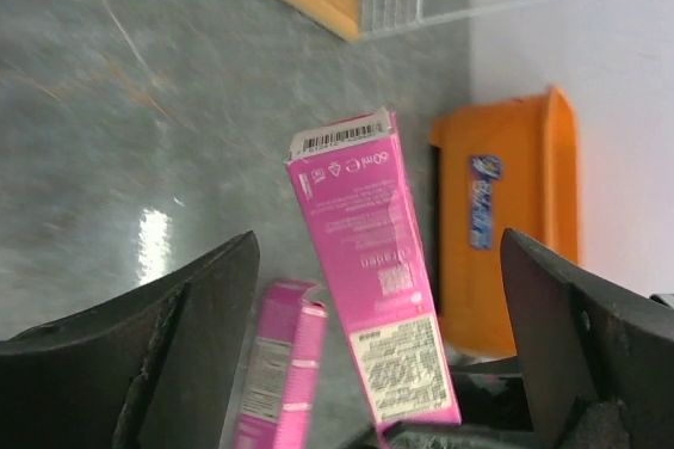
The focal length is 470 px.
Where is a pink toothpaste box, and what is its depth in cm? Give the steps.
Location: (279, 387)
Endpoints: (248, 371), (315, 384)
Span in the image = sqrt((315 - 248)^2 + (384 - 371)^2) = 68 px
Real span: about 5.1 cm
Depth = focal length * real span / span in the image = 470 * 5.1 / 68 = 35.2 cm
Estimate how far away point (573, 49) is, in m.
0.798
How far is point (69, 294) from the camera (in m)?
0.242
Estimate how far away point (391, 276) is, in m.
0.173
